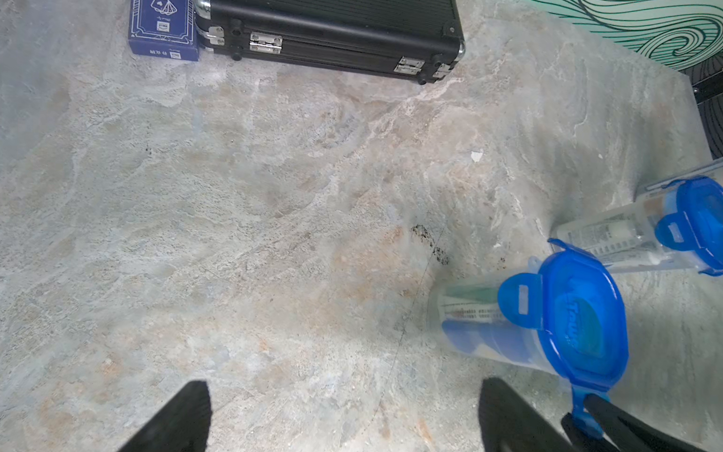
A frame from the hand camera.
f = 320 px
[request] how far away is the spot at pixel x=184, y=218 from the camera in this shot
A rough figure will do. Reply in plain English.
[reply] From the viewpoint of this photo, the spot at pixel x=184, y=218 is 287 millimeters away.
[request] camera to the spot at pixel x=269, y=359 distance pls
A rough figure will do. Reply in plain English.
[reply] The spot at pixel x=269, y=359 lies at roughly 287 millimeters from the camera.
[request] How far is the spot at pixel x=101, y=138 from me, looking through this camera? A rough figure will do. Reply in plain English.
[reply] Looking through the camera, the spot at pixel x=101, y=138 is about 277 millimeters away.
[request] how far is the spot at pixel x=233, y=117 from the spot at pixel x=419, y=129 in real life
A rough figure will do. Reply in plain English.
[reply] The distance separating the spot at pixel x=419, y=129 and the spot at pixel x=233, y=117 is roughly 224 millimeters.
